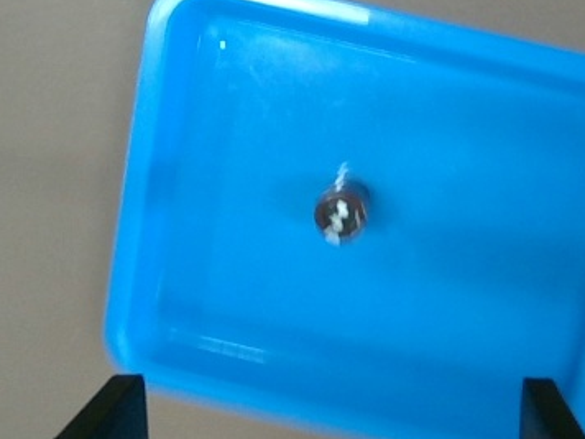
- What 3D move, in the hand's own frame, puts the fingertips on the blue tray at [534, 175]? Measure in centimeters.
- It's 11.1 cm right, 4.0 cm up and 24.0 cm forward.
